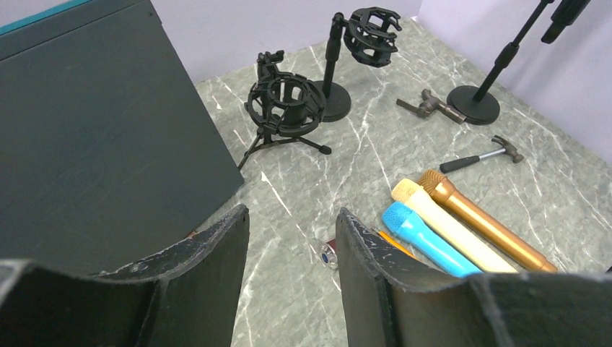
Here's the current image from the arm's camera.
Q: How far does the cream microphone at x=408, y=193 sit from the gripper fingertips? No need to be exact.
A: ~375 mm
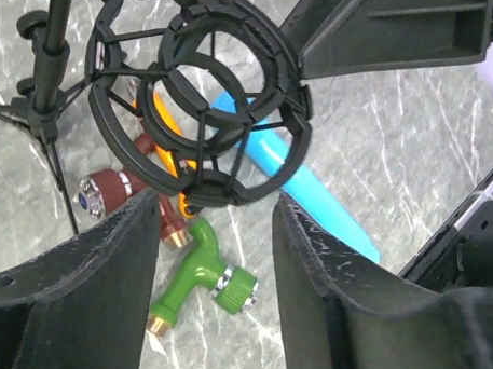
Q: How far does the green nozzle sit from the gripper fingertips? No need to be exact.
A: ~273 mm
